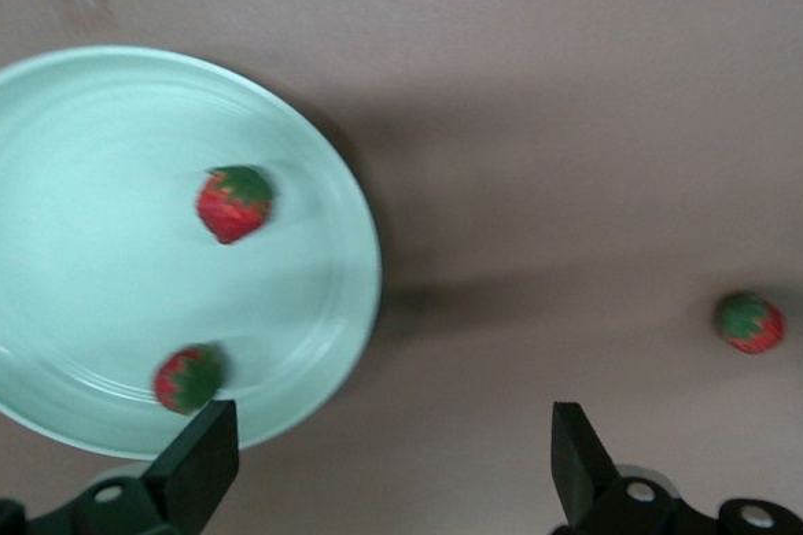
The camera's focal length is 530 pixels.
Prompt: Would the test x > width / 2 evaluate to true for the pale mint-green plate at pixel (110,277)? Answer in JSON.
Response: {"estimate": "no"}

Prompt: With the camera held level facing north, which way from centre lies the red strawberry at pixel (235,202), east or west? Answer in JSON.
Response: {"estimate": "west"}

